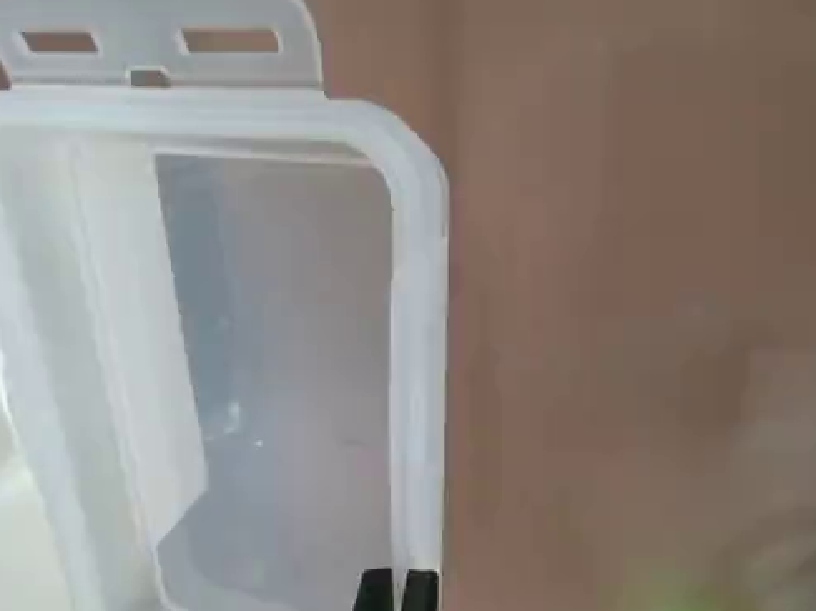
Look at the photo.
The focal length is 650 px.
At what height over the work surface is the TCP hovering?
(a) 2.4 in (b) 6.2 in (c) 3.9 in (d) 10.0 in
(d)
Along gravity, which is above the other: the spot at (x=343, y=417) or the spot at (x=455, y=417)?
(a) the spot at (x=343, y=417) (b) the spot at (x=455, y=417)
(a)
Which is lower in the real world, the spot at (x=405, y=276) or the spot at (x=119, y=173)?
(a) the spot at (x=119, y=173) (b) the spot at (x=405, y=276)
(a)
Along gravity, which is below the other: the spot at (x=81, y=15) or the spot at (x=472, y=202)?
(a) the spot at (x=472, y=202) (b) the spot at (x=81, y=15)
(a)
